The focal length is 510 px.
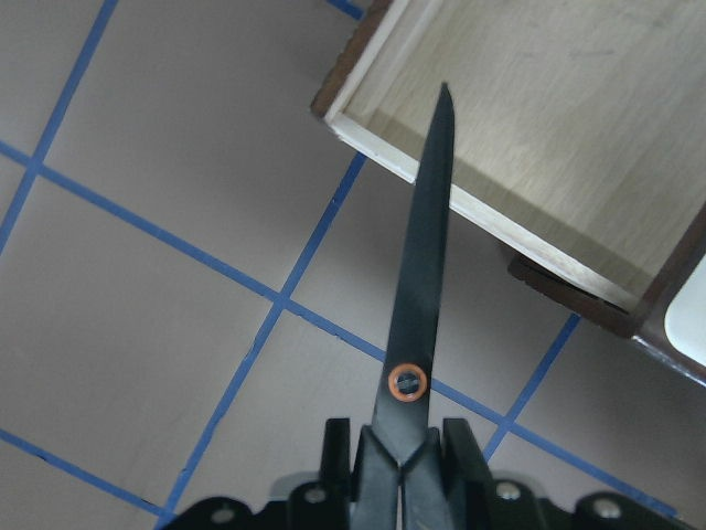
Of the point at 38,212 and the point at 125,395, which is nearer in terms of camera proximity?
the point at 38,212

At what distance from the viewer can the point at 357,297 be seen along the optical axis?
1.500 ft

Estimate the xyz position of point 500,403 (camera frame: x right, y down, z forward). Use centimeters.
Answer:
(13.2, 13.0, 47.5)

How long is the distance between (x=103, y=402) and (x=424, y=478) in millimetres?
425

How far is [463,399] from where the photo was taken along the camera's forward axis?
47.3 centimetres

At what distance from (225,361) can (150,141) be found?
203 millimetres

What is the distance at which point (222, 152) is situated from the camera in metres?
0.435

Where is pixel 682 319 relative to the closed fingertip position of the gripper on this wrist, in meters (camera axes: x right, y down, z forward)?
(0.141, -0.032, 0.080)

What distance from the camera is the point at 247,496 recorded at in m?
0.489

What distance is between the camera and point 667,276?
0.808 feet

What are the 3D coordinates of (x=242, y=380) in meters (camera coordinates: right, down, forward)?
(-0.106, 0.107, 0.469)

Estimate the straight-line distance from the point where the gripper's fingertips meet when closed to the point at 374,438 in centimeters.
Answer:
2.3

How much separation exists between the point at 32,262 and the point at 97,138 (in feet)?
0.411

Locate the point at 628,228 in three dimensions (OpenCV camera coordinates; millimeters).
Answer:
(169, -23, 320)

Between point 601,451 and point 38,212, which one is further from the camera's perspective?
point 601,451

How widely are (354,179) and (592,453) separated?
0.342 m

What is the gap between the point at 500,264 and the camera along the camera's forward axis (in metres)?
0.453

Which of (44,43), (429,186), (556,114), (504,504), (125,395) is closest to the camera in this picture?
(504,504)

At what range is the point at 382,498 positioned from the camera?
0.137 metres

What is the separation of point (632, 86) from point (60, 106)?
0.435 meters

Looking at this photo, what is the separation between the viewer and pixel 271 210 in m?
0.444

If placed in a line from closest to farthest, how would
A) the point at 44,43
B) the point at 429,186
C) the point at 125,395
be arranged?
the point at 429,186 → the point at 44,43 → the point at 125,395

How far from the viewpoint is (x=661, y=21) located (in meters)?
0.304

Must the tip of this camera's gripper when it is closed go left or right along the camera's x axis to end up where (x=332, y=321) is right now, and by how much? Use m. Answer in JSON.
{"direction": "left", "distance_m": 0.035}

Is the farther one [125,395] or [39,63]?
[125,395]

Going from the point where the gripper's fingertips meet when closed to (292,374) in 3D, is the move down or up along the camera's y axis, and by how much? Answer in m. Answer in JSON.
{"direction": "down", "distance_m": 0.043}

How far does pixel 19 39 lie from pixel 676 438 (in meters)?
0.683
